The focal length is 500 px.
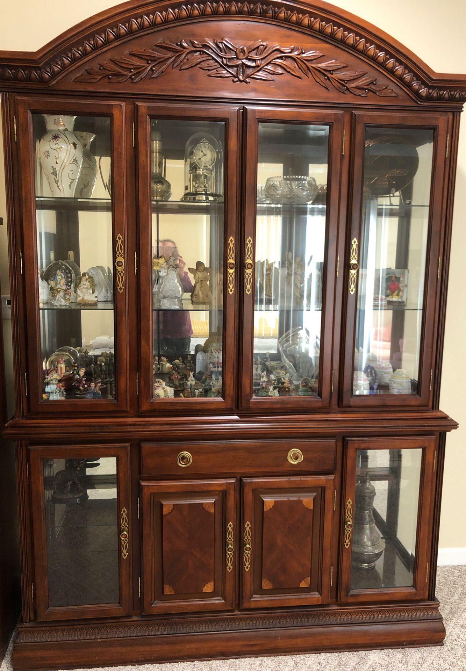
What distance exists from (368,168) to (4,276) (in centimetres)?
162

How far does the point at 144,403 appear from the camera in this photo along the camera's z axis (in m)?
1.81

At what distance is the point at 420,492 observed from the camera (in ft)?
6.47

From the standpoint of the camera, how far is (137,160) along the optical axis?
1712mm

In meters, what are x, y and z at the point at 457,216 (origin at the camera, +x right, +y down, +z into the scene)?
(1.07, -0.57, 2.38)

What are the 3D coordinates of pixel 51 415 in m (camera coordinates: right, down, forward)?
(-0.65, 0.29, 1.79)

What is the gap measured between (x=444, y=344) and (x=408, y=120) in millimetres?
1097

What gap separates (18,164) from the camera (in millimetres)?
1678

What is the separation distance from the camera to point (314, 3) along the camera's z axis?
1.66 metres

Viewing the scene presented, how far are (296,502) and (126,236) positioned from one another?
117 centimetres

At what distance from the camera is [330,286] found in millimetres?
1842

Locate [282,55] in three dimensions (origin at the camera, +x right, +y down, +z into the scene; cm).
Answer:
(17, -96, 171)

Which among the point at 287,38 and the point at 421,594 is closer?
the point at 287,38

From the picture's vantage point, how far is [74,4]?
2.06m

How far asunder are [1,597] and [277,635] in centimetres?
106

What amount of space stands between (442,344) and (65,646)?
5.95 feet

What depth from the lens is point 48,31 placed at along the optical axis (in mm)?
2061

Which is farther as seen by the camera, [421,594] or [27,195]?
[421,594]

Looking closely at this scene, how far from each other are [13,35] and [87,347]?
4.44 feet

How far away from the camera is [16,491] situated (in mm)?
2186
